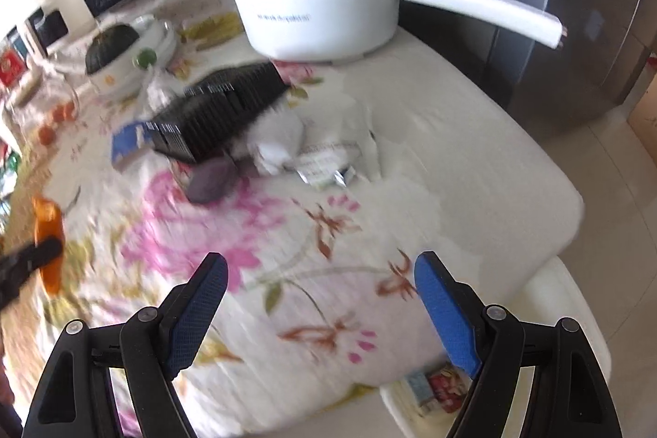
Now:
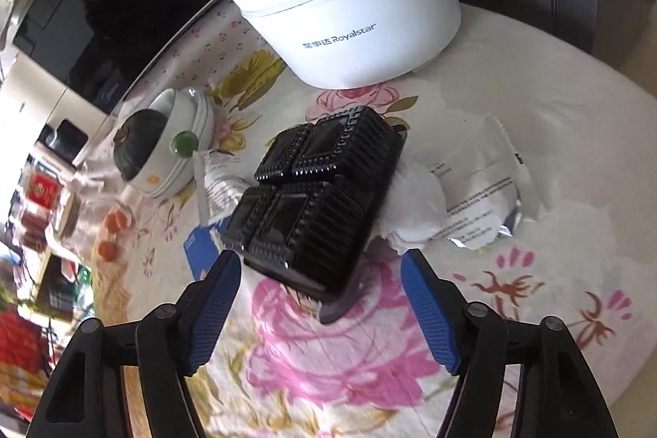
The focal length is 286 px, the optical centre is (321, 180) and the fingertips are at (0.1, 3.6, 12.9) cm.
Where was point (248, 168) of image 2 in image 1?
[182, 87]
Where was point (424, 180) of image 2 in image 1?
[289, 118]
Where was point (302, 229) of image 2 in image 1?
[194, 110]
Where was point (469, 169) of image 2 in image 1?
[328, 126]
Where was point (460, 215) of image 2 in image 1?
[309, 156]
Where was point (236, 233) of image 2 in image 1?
[153, 123]
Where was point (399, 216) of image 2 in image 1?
[261, 133]
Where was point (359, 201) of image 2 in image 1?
[236, 110]
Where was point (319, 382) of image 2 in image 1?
[171, 256]
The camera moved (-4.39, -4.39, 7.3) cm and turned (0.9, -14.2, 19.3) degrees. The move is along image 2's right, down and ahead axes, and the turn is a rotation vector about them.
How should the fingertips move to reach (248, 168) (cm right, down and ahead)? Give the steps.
Match in image 1: (182, 87)
Lens distortion: too large to triangulate
Estimated depth ~ 27.7 cm
Right of the camera ~ -7.3 cm
Down from the camera ~ -1.2 cm
Offset = (right, down, depth) - fingertips = (-7.3, -1.2, 27.7) - (0.1, 3.6, 12.9) = (-7.4, -4.8, 14.8) cm
Between the fingers? no
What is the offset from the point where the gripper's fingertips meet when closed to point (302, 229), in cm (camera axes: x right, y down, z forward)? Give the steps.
Match in image 1: (194, 110)
Lens distortion: large, but it has little effect on this depth
Without the rotation = (194, 110) rotated by (-0.9, 14.2, -19.3) degrees = (257, 151)
Parallax in y = 151 - 229 = -78 px
Pixels from centre = 151 - 180 = -29 px
Depth = (focal length * move down - pixels from centre * move ahead) / parallax = (286 * (-4.39) - (-29) * 7.3) / (-78) = (-1255.54 - (-211.7)) / (-78) = -1043.84 / (-78) = 13.4 cm
Right of the camera = (x - centre x) * depth / focal length = (302 - 321) * 13.4 / 286 = -0.9 cm
Down from the camera = (y - centre y) * depth / focal length = (229 - 180) * 13.4 / 286 = 2.3 cm
Offset = (right, down, depth) - fingertips = (-0.9, 2.3, 13.4) - (0.1, 3.6, 12.9) = (-1.0, -1.3, 0.5) cm
Between the fingers? maybe
